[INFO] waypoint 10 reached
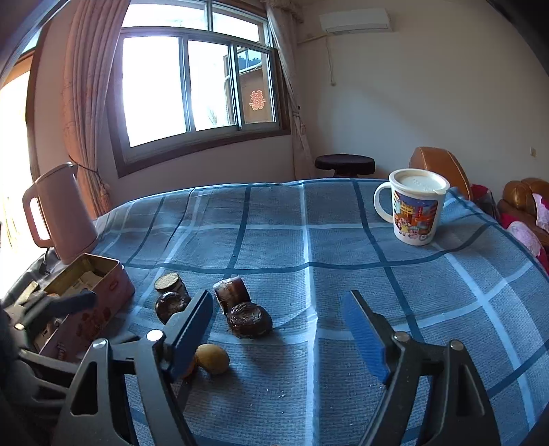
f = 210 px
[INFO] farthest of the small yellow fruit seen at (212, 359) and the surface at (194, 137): The surface at (194, 137).
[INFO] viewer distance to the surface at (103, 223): 17.5 in.
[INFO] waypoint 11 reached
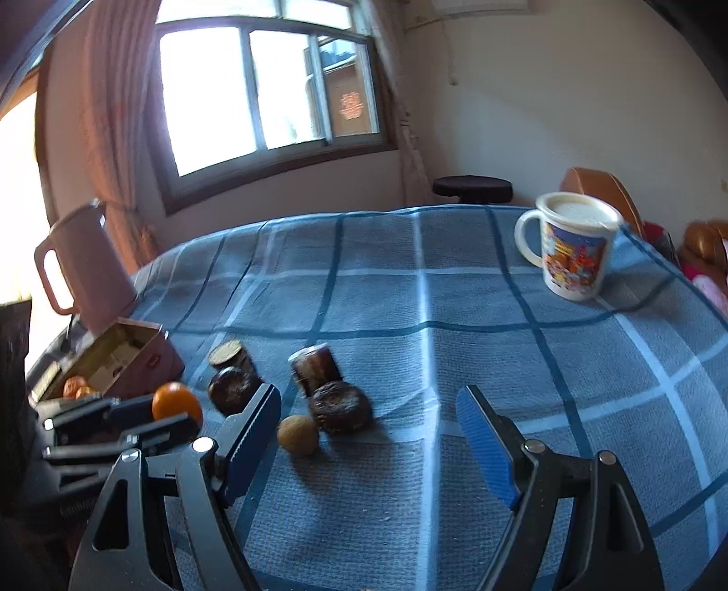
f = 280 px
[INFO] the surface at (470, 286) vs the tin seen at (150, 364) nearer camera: The tin seen at (150, 364).
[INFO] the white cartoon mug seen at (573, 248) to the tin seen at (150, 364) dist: 16.3 in.
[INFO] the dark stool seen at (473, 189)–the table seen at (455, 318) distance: 70.0 in.
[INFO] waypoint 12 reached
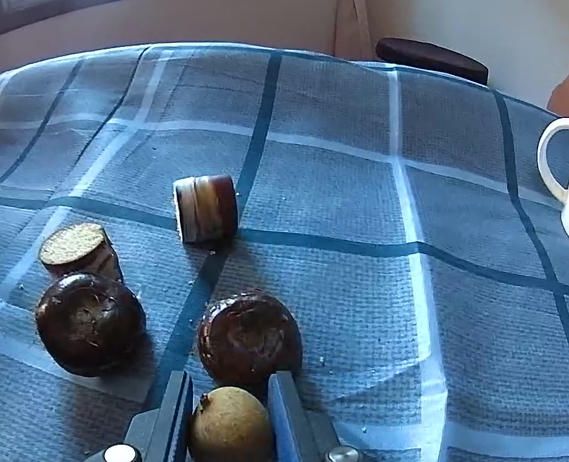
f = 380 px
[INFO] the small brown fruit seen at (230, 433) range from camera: 3.5 in.
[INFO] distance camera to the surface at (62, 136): 11.0 in.
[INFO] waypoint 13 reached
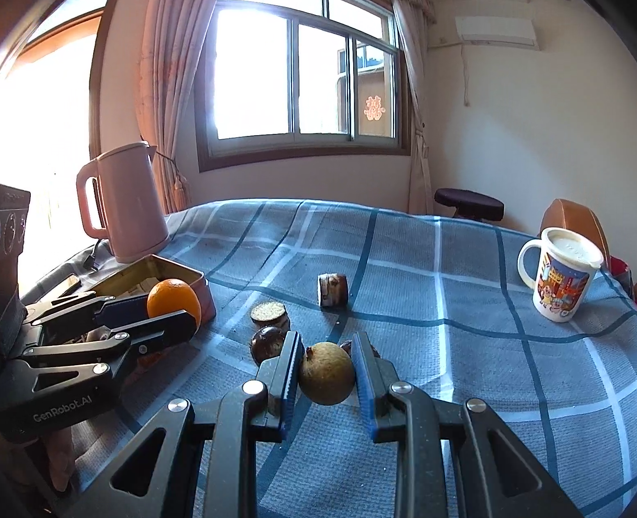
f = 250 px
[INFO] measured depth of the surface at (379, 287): 11.7 in.
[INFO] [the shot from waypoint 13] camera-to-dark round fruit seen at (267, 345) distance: 7.3 in.
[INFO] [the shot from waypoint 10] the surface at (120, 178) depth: 37.0 in.
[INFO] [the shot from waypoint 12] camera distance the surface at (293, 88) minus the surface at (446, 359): 6.4 in.
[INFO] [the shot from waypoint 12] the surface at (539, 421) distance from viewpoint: 4.9 in.
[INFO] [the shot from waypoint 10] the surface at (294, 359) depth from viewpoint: 6.0 in.
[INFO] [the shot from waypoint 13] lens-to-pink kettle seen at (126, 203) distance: 14.7 in.
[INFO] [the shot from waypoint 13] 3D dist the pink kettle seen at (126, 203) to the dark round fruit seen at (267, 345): 16.6 in.
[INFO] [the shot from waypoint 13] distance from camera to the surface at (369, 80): 66.7 in.
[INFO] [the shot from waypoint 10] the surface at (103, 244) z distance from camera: 14.8 in.
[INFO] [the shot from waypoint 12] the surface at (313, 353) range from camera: 5.9 in.
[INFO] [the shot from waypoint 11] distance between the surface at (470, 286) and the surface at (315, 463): 9.1 in.
